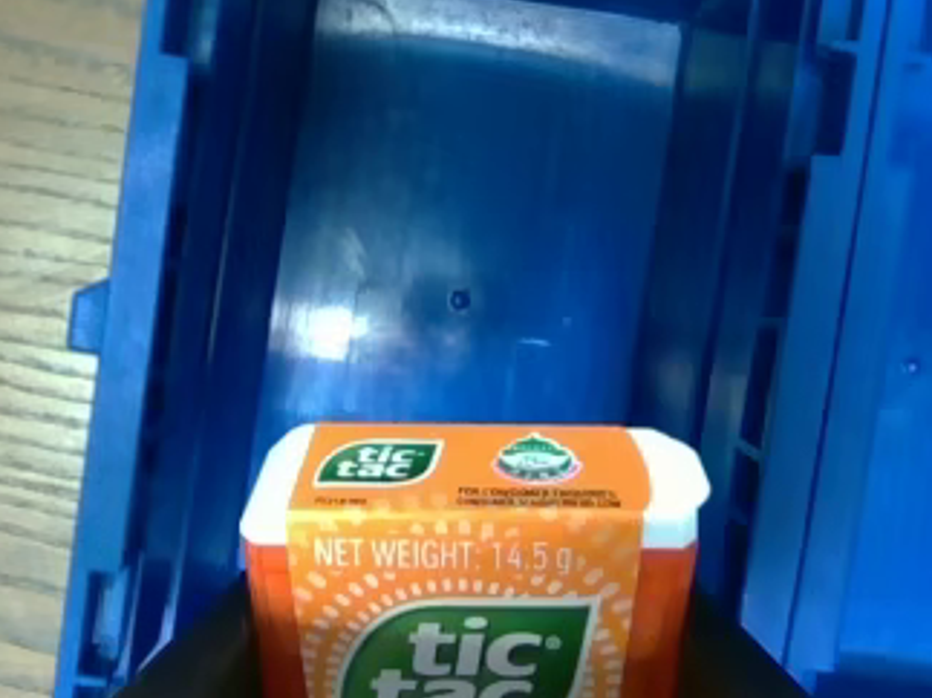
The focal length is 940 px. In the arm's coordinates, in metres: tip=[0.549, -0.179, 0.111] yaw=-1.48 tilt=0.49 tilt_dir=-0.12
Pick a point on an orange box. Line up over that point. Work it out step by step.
Orange box: at (477, 612)
Spot straight below the gripper: (452, 631)
Gap right in the image ≈ 0.001 m
Gap up in the image ≈ 0.010 m
Image right, in the arm's axes = (cos(yaw), sin(yaw)) = (cos(-1.48), sin(-1.48)) = (0.091, -0.996)
Image up, in the arm's axes = (-sin(yaw), cos(yaw)) = (0.996, 0.091)
Move = gap right · image right + gap up · image up = 0.001 · (0.091, -0.996) + 0.010 · (0.996, 0.091) = (0.010, 0.000) m
Goal = tip + move = (0.549, -0.179) + (0.010, 0.000) = (0.559, -0.179) m
Distance to move = √(0.010² + 0.000²) = 0.010 m
Lined up before moving (within 0.02 m)? 0.010 < 0.02, so yes
